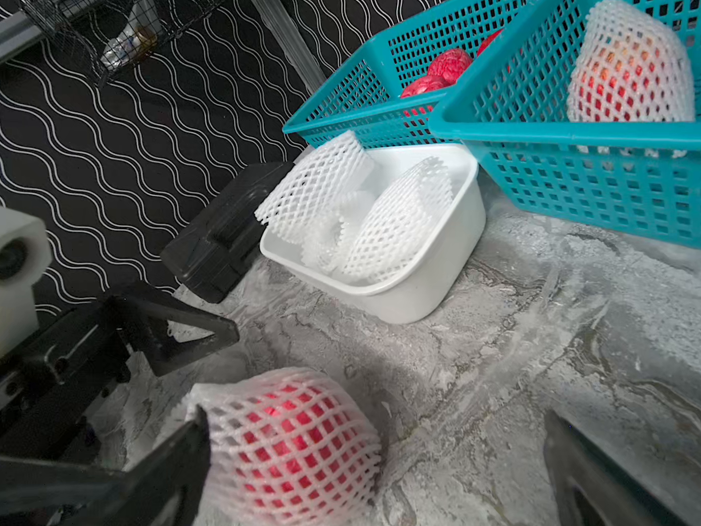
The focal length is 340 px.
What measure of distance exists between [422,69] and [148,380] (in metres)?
0.61

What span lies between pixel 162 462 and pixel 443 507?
0.17m

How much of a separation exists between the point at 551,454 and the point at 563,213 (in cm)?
20.6

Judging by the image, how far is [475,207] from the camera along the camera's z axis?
10.66 inches

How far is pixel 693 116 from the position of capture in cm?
20.8

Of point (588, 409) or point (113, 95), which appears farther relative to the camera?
point (113, 95)

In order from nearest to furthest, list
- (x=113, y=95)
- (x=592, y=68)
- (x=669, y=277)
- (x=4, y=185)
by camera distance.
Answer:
(x=669, y=277) < (x=592, y=68) < (x=4, y=185) < (x=113, y=95)

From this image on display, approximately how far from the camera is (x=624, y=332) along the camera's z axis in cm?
19.1

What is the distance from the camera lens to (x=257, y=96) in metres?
0.74

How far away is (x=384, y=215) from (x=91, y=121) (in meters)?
0.57

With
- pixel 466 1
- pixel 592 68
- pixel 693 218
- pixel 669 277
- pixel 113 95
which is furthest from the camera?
pixel 113 95

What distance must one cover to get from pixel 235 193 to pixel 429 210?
416mm

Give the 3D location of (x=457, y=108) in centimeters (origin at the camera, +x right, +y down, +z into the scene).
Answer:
(8.4, -11.3, 25.4)

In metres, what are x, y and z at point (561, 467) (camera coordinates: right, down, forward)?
(0.056, 0.050, 0.087)

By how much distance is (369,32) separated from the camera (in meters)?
0.63

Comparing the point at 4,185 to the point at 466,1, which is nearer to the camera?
the point at 466,1

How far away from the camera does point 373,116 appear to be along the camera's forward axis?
1.247 feet

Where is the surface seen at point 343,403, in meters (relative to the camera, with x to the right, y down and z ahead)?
(-0.003, 0.078, 0.208)

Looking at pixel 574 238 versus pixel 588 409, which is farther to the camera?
pixel 574 238

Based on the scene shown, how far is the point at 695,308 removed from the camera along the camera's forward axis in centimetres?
17.7

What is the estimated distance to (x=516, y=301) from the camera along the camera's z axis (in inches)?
9.61

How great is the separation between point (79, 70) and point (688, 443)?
80.2 centimetres

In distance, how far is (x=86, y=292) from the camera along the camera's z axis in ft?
2.03
